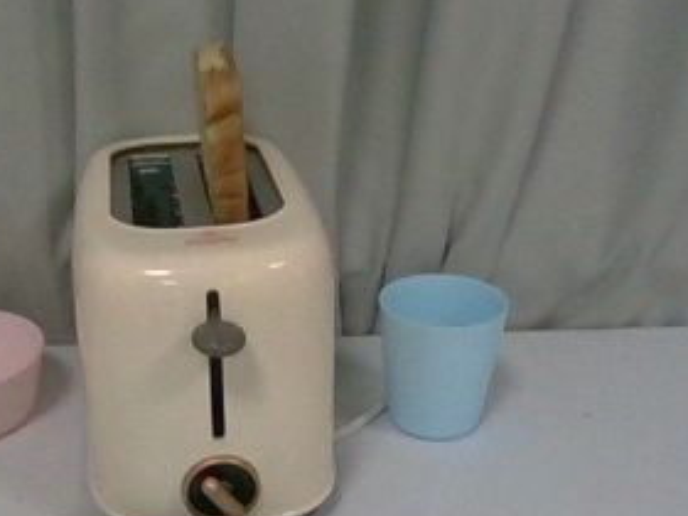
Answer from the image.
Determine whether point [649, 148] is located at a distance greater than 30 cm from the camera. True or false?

true

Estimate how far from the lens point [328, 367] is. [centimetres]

50 cm

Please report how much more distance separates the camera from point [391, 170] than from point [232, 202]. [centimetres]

16 cm

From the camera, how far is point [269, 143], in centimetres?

61 cm

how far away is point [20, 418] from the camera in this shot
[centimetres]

61 cm

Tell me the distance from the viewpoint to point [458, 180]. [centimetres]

68 cm

